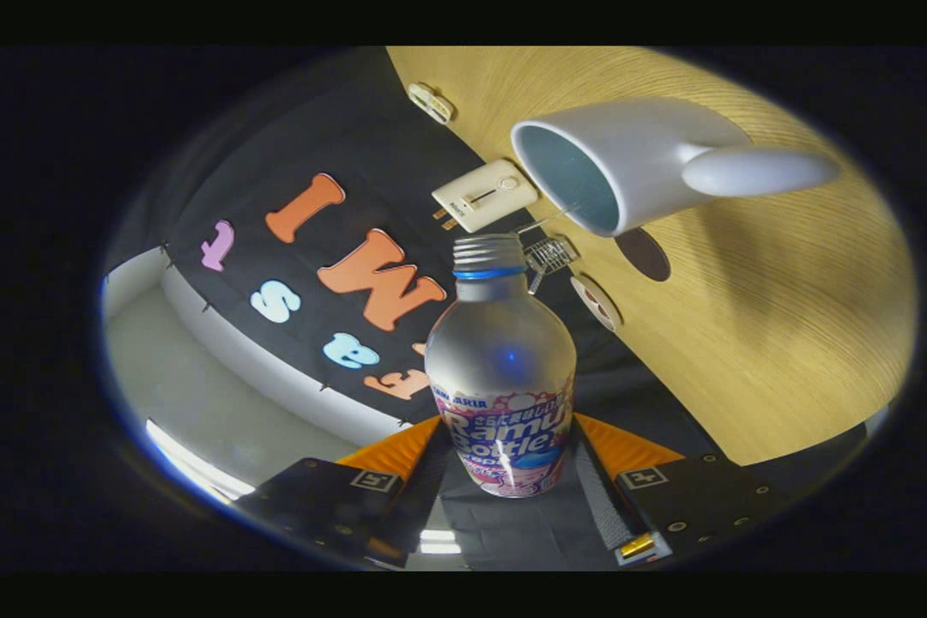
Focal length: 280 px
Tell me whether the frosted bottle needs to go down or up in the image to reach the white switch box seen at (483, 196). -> up
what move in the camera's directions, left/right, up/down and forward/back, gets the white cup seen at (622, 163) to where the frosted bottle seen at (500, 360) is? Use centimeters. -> left: 4.1 cm; down: 7.7 cm; forward: 2.5 cm
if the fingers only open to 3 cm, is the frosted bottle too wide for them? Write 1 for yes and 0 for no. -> 1
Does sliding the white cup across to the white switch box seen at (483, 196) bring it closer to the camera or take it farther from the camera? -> farther
